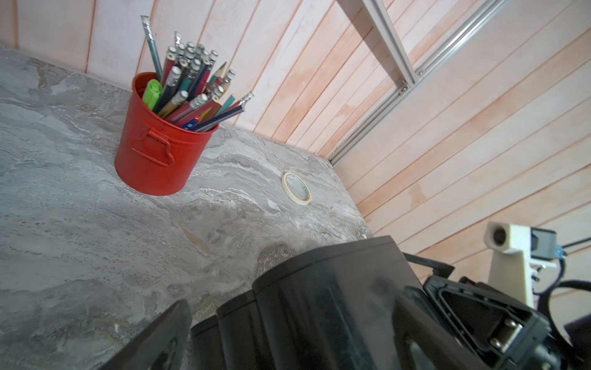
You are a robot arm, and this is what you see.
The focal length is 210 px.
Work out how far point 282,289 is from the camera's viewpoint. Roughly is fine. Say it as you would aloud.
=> Thirteen centimetres.
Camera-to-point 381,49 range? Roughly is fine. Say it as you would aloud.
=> Fifty-seven centimetres.
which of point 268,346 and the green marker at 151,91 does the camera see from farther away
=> The green marker at 151,91.
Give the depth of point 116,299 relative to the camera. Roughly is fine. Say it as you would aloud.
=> Twenty centimetres.
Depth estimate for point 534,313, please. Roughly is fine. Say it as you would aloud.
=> Eighteen centimetres.
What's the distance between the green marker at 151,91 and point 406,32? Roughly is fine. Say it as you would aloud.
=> Sixty-five centimetres.
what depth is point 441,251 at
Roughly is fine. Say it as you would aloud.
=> Sixty-three centimetres.
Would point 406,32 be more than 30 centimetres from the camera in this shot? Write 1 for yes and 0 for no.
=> 1
